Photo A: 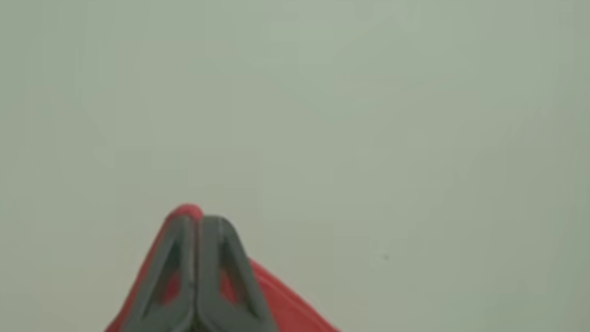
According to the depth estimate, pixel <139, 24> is 44.1 centimetres from the camera.
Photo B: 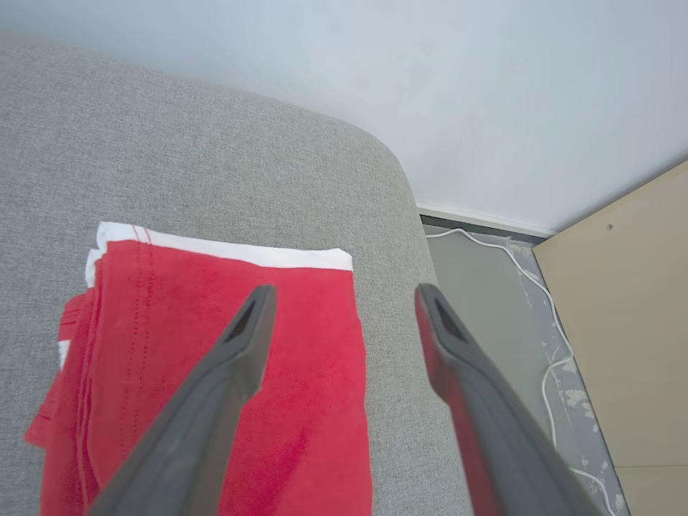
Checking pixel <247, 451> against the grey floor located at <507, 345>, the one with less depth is pixel <247, 451>.
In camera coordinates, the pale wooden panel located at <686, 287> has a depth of 68.6 centimetres.
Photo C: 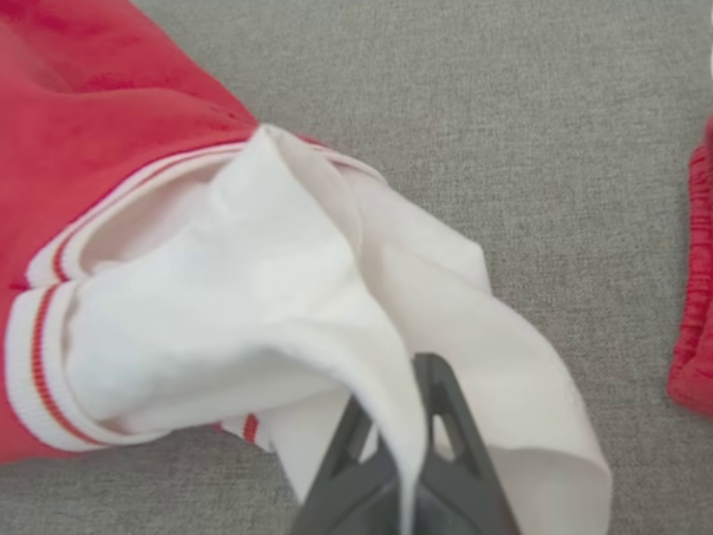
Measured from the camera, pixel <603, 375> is 15.3 centimetres away.
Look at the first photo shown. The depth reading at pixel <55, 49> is 40.4 centimetres.
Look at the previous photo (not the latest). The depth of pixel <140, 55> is 40.3 centimetres.
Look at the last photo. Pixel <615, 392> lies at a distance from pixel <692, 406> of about 2.0 centimetres.
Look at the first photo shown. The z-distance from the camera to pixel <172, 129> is 46.3 centimetres.
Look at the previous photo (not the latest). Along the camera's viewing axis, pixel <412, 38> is 42.2 centimetres out.
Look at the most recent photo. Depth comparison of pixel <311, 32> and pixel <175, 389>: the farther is pixel <311, 32>.
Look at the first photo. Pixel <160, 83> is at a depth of 45.5 centimetres.
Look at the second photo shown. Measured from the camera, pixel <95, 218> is 20.6 centimetres away.
